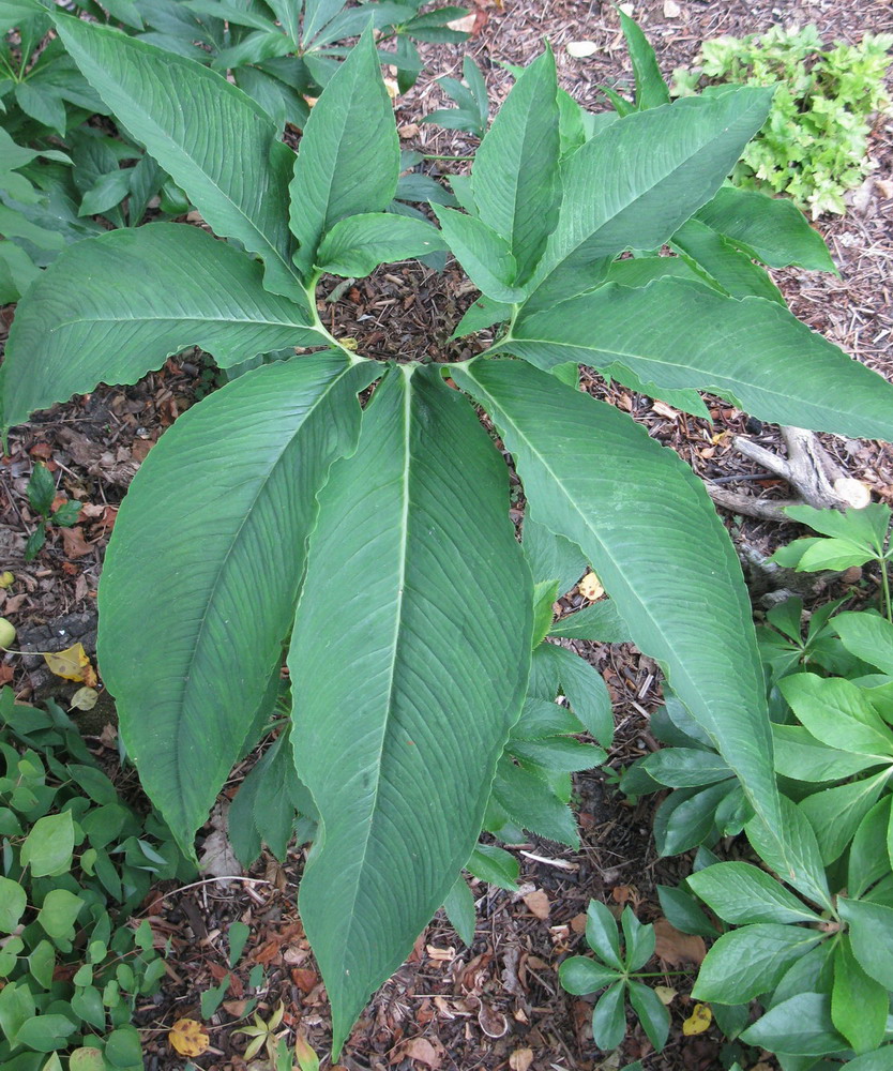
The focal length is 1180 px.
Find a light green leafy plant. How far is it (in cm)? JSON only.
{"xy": [617, 977], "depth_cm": 71.6}
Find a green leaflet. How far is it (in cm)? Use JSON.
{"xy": [402, 673], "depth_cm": 52.8}
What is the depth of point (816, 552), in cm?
75.3
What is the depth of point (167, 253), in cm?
56.6
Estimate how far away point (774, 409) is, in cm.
54.1
